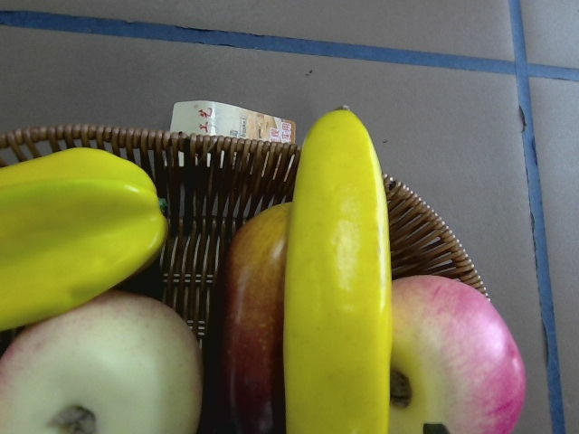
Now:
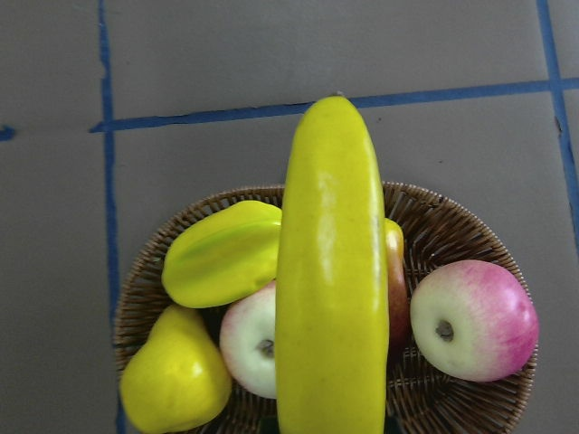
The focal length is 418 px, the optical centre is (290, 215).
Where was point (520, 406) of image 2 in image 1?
out of view
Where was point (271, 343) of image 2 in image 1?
[86, 413]
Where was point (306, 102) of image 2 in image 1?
[210, 30]
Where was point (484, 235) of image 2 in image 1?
[445, 242]
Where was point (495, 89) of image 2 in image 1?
[455, 60]
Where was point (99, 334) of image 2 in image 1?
out of view
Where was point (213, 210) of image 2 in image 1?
[20, 157]
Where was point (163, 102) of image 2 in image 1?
out of view
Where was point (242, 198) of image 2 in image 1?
[78, 144]
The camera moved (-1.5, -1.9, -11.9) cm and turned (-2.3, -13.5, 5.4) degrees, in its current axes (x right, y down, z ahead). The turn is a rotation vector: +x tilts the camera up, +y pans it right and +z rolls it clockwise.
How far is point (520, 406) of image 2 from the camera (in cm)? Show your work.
In image 1: out of view, so can't triangulate
Depth by eye ~ 29.5 cm
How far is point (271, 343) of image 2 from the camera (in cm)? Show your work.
In image 1: (86, 413)
Lens distortion: small
Without the rotation = (86, 413) rotated by (2.3, 13.5, -5.4) degrees = (216, 391)
Parallax in x = 216 - 271 = -55 px
Pixels from centre = 216 - 290 = -74 px
Depth = (focal length * move right - pixels from centre * move ahead) / parallax = (418 * (-1.5) - (-74) * (-11.9)) / (-55) = (-627 - 880.6) / (-55) = -1507.6 / (-55) = 27.4 cm
